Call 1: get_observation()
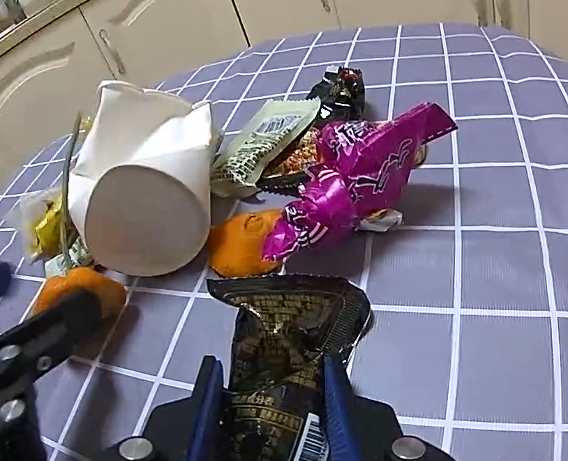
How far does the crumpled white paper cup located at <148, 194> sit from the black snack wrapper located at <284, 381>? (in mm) about 86 millimetres
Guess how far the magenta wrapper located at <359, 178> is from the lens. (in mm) about 141 millimetres
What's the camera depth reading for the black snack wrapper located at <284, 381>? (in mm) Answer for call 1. about 107 millimetres
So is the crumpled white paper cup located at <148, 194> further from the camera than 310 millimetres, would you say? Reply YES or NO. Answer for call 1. NO
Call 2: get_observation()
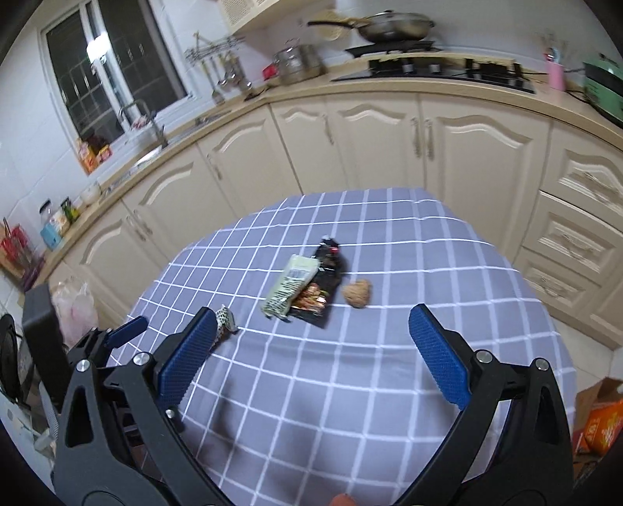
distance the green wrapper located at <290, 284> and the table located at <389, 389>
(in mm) about 140 millimetres
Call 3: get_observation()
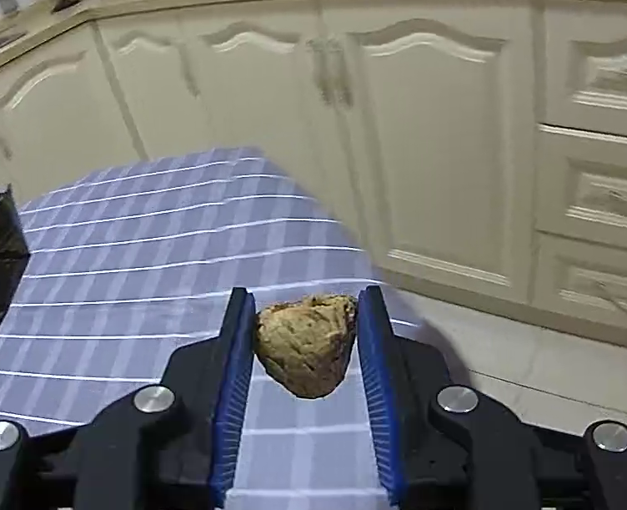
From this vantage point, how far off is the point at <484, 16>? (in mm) about 695 millimetres
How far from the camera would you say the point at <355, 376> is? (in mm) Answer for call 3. about 291 millimetres
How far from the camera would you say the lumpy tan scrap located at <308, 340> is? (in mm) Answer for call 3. about 119 millimetres
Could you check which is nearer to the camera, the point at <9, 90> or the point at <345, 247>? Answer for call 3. the point at <345, 247>
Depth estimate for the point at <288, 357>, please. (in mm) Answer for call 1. about 112 millimetres
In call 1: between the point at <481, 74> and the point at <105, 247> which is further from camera the point at <481, 74>
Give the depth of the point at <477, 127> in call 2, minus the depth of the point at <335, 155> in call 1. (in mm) 342 millimetres
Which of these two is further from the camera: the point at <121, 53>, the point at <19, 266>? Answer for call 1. the point at <121, 53>
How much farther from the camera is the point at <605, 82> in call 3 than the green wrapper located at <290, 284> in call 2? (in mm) 408 millimetres
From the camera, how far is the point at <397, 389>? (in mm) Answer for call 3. about 89 millimetres
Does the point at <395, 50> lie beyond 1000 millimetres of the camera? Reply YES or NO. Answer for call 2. NO
